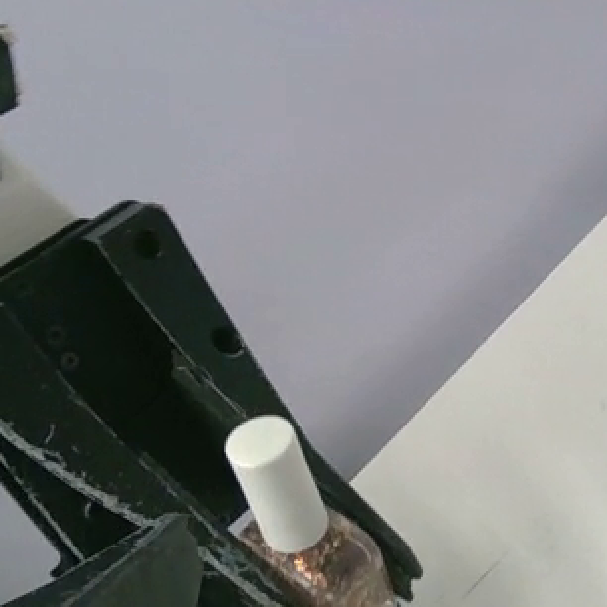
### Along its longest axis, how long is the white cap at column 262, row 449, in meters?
approx. 0.034 m

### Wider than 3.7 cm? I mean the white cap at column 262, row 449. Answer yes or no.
no

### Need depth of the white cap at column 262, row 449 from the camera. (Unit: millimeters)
approx. 184 mm

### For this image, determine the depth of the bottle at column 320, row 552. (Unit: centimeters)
approx. 20.2 cm

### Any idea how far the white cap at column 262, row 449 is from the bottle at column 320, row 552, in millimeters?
approx. 32 mm

